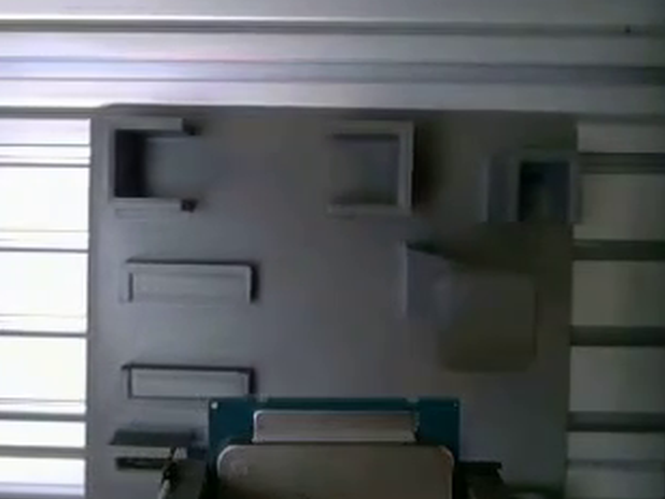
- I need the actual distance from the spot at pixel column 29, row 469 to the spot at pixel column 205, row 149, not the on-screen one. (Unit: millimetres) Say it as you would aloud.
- one hundred seventy-two millimetres
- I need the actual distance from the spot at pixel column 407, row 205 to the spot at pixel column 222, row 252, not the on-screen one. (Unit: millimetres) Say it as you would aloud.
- eighty-nine millimetres
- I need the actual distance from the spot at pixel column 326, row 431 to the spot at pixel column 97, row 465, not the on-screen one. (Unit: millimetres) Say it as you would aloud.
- two hundred fifty-five millimetres
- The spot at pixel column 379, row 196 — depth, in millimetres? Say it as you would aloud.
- three hundred eighty-one millimetres
